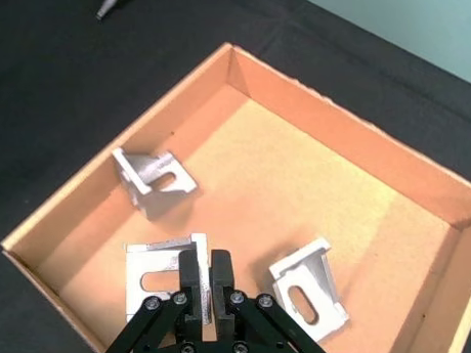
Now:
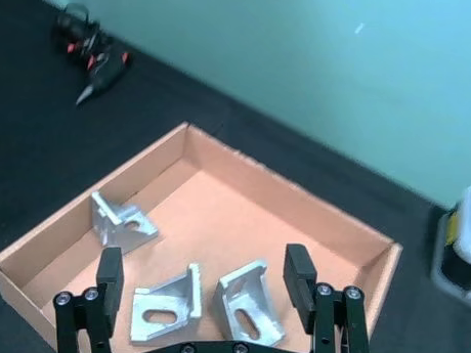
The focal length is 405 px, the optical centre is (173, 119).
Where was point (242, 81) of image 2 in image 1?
out of view
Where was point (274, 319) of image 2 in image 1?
[336, 300]
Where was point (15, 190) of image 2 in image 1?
[33, 137]
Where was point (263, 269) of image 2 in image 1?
[325, 250]
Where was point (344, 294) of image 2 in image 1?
on the gripper
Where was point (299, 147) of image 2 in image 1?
[377, 59]
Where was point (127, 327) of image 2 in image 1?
hidden
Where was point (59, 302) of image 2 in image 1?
on the gripper
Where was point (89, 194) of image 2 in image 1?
[110, 153]
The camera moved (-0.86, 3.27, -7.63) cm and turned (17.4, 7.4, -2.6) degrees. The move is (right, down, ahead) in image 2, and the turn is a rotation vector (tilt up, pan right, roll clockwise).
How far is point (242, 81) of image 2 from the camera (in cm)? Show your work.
Same point in image 1: out of view, so can't triangulate
Estimated depth ≈ 82.8 cm
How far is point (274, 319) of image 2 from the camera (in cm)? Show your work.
Same point in image 1: (336, 300)
Lens distortion: small
Corrected for the turn = (336, 300) rotated by (-17.4, -7.4, 2.6) degrees = (293, 471)
Shift in y = 471 − 319 = 152 px
Pixels from centre = 471 − 119 = 352 px
Depth = (focal length × move down − pixels from centre × move ahead) ÷ shift = (405 × 3.27 − 352 × (-7.63)) ÷ 152 = (1324.35 − (-2685.76)) ÷ 152 = 4010.11 ÷ 152 = 26.4 cm
